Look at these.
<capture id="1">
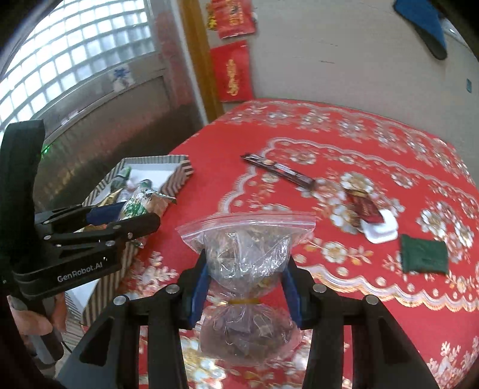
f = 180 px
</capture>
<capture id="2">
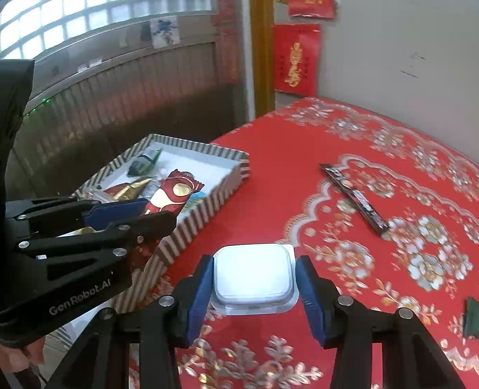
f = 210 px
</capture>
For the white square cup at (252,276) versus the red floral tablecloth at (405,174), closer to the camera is the white square cup.
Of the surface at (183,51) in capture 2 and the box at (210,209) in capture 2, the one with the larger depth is the surface at (183,51) in capture 2.
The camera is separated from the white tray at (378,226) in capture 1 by 18.2 cm.
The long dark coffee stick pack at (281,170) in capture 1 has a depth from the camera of 28.8 cm.
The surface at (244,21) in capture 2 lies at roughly 52.8 cm from the camera.
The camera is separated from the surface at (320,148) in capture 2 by 36.9 cm.
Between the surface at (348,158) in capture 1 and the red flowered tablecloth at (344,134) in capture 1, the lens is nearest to the surface at (348,158) in capture 1.
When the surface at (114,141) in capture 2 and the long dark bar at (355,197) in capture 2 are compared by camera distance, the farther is the surface at (114,141) in capture 2.
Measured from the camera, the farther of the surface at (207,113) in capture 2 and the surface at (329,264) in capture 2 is the surface at (207,113) in capture 2.
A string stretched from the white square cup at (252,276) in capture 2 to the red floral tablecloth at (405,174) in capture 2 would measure 35.9 cm.
